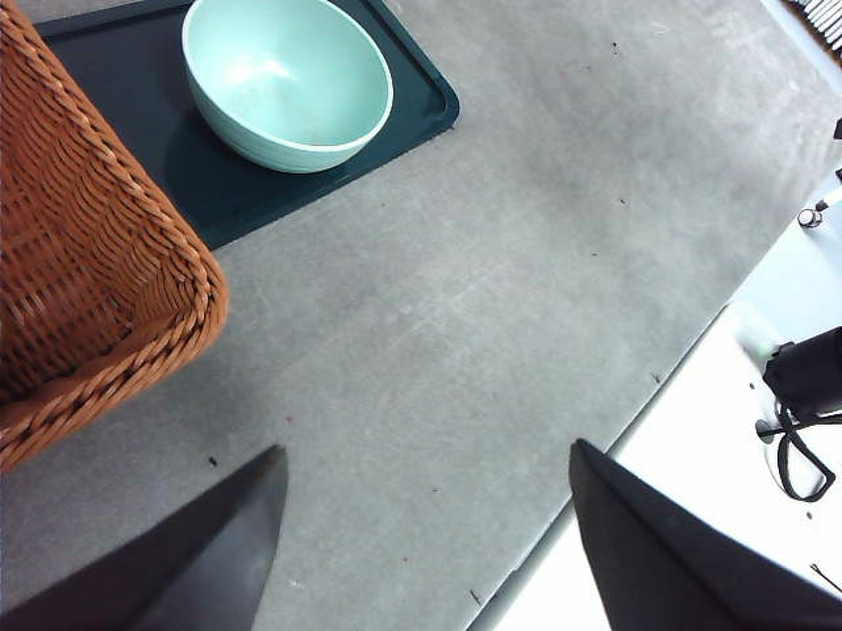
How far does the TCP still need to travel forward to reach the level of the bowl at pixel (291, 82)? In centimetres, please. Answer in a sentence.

Depth-wise, along the approach, the bowl at pixel (291, 82) lies in front of the fingers by 32.7 cm.

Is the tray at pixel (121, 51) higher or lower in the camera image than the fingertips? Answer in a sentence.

In the camera image, the tray at pixel (121, 51) appears higher than the fingertips.

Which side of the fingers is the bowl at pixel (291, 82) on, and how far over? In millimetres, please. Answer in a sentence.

The lateral move that lines the hand up with the bowl at pixel (291, 82) is 95 mm left.

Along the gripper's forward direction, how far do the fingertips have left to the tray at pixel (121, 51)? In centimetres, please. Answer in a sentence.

The gripper's remaining advance to be level with the tray at pixel (121, 51) is 29.0 cm.

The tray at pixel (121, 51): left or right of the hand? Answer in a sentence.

Relative to the end effector, the tray at pixel (121, 51) falls on the left.

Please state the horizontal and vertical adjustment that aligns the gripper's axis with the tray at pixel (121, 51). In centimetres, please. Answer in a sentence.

The alignment correction needed for the tray at pixel (121, 51) in gripper coordinates is 18.8 cm left and 9.4 cm up.

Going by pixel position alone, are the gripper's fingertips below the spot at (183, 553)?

No.

